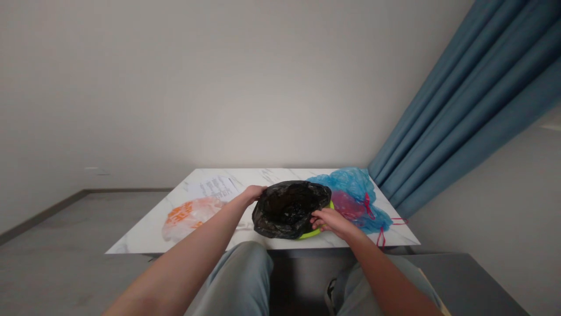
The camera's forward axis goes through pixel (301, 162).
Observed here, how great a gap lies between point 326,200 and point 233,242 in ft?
1.479

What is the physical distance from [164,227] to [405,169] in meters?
1.066

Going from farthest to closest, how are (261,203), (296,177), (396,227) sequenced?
(296,177), (396,227), (261,203)

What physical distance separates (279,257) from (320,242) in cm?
24.7

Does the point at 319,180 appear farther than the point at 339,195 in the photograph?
Yes

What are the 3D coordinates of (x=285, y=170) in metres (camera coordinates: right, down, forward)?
(-0.113, 0.079, 0.993)

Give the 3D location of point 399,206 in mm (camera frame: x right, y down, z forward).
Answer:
(525, 312, 735)

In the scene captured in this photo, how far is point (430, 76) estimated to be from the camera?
1.688 ft

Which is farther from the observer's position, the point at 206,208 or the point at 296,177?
the point at 296,177

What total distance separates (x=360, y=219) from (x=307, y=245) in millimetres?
258

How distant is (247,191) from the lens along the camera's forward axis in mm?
456

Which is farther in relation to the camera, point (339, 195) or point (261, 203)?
point (339, 195)

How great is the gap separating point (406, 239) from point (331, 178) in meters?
0.481

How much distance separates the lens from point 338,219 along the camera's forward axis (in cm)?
35.8

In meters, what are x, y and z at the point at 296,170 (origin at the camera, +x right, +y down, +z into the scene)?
(-0.033, 0.082, 1.003)

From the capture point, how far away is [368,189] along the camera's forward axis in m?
0.758

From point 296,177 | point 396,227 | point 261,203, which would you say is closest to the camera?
point 261,203

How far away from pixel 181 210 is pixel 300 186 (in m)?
0.476

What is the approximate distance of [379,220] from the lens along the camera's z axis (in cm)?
59.0

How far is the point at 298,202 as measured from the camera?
65.2 cm

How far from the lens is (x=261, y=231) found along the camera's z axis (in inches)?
15.58

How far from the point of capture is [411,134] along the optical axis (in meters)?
0.614

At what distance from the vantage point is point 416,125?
586mm
